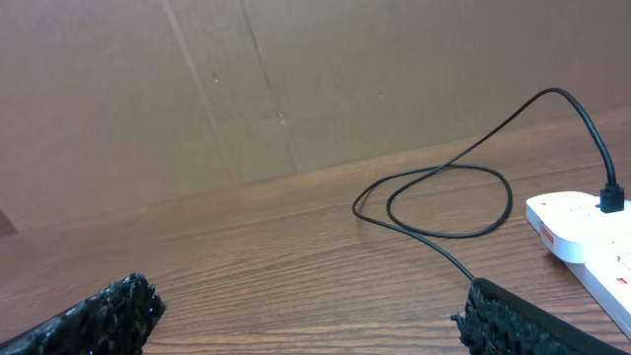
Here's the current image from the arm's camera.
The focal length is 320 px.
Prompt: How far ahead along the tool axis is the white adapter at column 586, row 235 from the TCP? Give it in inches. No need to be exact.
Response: ~5 in

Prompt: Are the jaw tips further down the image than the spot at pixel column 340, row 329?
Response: No

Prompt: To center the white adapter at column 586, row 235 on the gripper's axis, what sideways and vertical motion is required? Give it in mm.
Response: Right: 215 mm / down: 75 mm

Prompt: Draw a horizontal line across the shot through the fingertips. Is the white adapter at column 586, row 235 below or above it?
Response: Above

